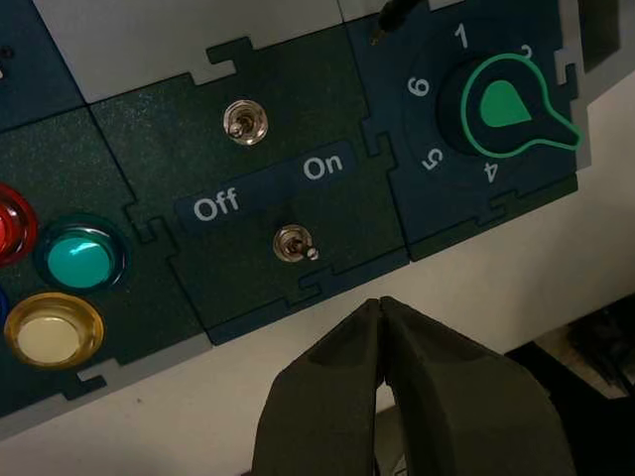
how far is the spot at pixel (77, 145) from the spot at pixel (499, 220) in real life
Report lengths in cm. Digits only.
18.6
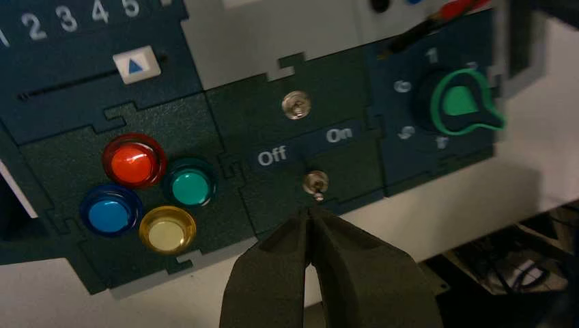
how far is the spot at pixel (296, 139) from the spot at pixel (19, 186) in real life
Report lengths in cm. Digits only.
15.6
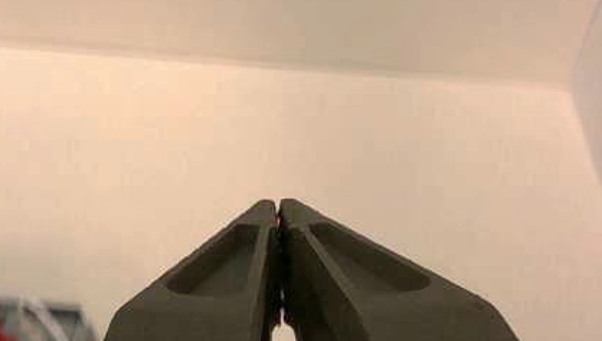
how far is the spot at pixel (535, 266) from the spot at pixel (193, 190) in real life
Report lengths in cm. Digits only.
29.1
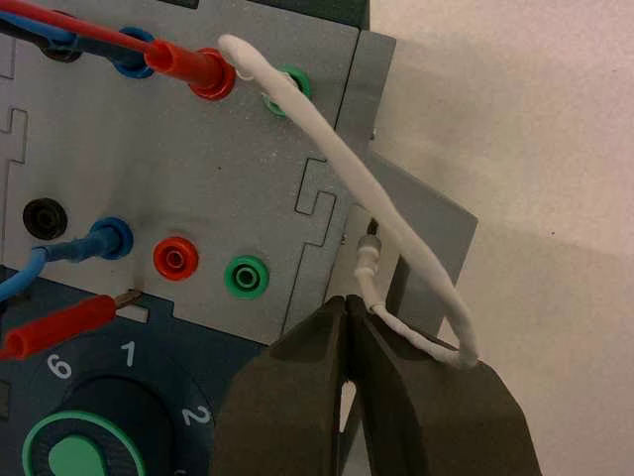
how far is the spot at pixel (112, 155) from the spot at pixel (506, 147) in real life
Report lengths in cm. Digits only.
12.6
